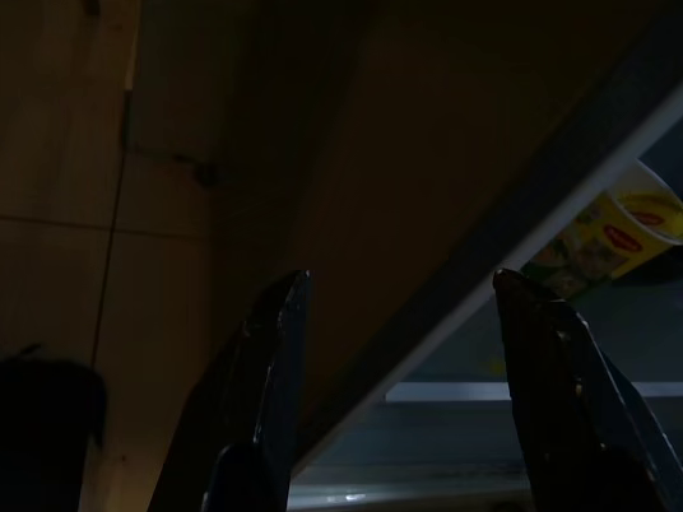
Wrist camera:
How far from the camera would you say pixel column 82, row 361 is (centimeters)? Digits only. 64.5
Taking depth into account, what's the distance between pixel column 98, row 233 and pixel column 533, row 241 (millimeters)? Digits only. 746
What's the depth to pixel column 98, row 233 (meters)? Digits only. 0.787
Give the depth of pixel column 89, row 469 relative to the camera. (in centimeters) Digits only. 57.0
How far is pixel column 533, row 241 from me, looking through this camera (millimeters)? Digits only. 176
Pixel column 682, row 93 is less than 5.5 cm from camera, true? nope
